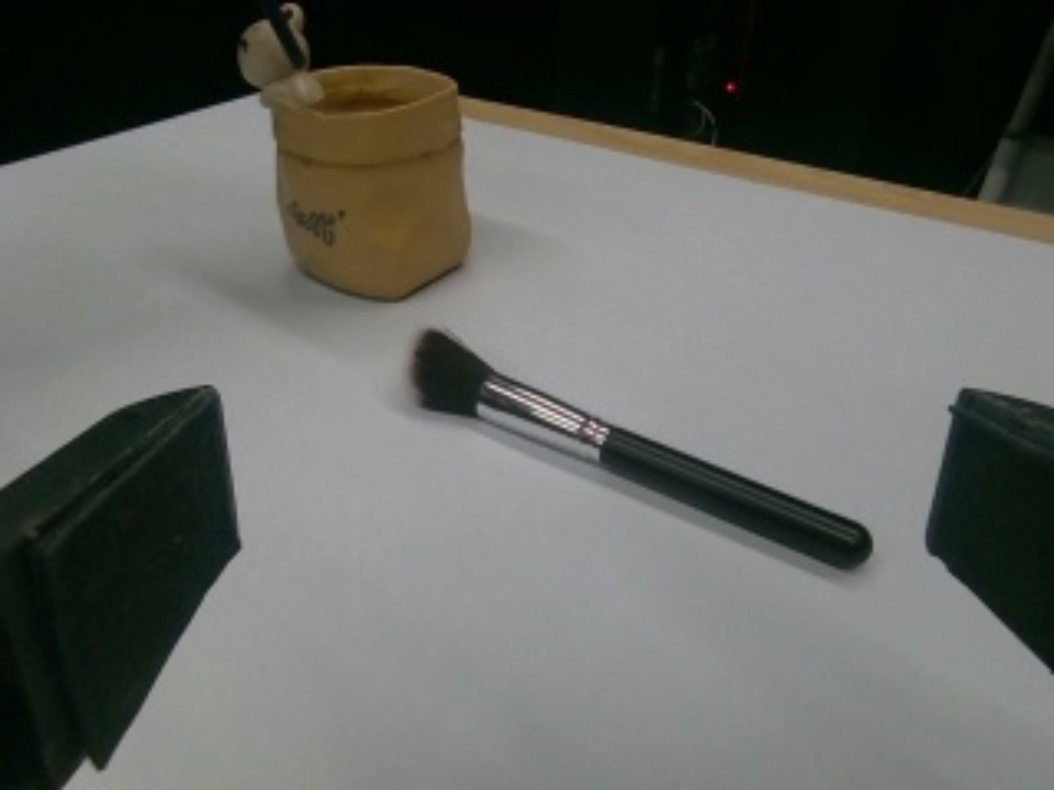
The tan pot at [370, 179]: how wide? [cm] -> The width of the tan pot at [370, 179] is 7.6 centimetres.
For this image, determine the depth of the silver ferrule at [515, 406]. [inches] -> The silver ferrule at [515, 406] lies at roughly 8.7 inches from the camera.
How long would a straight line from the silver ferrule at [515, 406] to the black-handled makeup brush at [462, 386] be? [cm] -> From the silver ferrule at [515, 406] to the black-handled makeup brush at [462, 386] it is 1.9 centimetres.
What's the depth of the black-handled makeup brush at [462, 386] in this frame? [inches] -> The distance between the lens and the black-handled makeup brush at [462, 386] is 9.0 inches.
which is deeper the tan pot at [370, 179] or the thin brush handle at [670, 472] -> Between the thin brush handle at [670, 472] and the tan pot at [370, 179], the one that lies farther from the camera is the tan pot.
